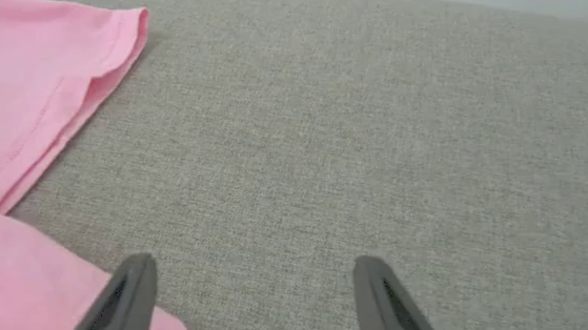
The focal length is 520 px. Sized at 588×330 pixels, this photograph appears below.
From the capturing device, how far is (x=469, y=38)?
30.8 cm

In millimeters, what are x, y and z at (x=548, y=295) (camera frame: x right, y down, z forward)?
(89, 47, 187)

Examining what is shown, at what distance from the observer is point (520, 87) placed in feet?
0.901

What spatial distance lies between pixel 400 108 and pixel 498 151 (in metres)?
0.048

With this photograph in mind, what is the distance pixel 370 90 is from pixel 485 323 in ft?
0.417

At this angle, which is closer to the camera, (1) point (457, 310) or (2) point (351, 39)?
(1) point (457, 310)

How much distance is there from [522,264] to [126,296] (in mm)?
156

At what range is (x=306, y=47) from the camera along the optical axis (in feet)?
0.948

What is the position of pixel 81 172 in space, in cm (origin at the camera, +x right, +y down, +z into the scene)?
(-8.9, 0.3, 21.1)

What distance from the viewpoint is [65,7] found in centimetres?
27.4

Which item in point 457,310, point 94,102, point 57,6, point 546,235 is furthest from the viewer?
point 57,6

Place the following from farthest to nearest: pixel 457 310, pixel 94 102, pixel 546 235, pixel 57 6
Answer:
pixel 57 6, pixel 94 102, pixel 546 235, pixel 457 310

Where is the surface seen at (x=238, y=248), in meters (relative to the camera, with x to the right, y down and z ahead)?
(-0.021, 0.031, 0.191)

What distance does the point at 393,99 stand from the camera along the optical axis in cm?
26.0

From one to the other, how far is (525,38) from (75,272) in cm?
27.3

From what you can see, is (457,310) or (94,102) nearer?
(457,310)

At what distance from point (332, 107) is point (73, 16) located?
14.8cm

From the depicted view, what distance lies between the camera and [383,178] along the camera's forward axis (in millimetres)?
221

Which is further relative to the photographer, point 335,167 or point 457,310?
point 335,167

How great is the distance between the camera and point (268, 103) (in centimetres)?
25.1

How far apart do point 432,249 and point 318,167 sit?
0.057 metres

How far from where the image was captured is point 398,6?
33.1 centimetres

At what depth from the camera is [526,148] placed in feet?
0.792
